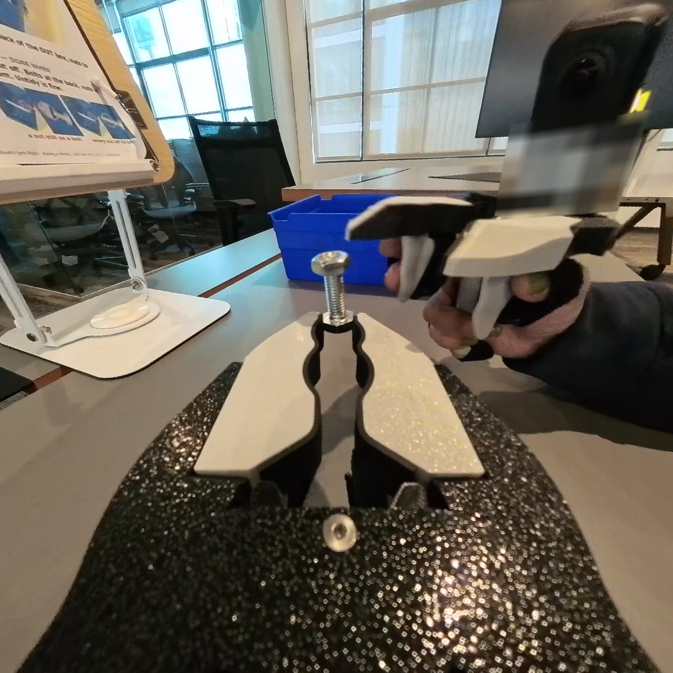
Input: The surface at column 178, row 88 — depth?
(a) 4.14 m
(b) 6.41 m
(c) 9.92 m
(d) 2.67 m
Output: (a) 4.14 m
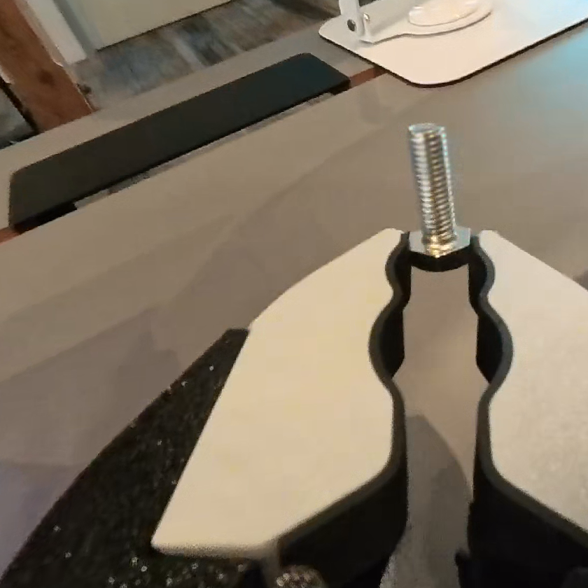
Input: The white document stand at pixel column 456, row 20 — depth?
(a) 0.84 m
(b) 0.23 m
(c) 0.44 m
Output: (c) 0.44 m
